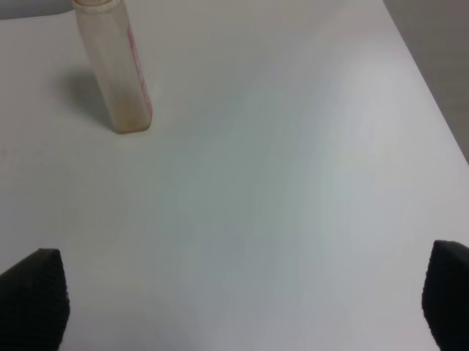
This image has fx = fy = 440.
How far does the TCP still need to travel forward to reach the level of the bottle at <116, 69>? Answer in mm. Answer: 304 millimeters more.
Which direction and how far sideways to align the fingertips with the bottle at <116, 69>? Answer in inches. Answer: Roughly 4.2 inches left for the bottle at <116, 69>.
